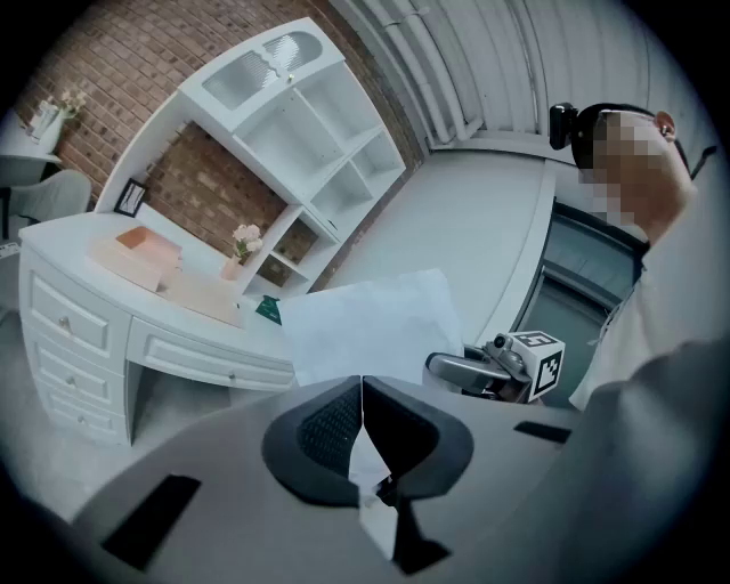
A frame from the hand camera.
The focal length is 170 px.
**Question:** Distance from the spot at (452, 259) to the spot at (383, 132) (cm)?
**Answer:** 82.5 cm

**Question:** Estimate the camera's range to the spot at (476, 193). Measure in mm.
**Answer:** It's 995 mm away.

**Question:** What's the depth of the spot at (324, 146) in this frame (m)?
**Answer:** Approximately 0.725 m.

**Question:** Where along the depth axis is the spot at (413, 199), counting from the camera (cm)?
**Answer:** Looks like 128.5 cm.

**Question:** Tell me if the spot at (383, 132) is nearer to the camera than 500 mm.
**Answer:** nope

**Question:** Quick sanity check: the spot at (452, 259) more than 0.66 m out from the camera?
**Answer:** yep

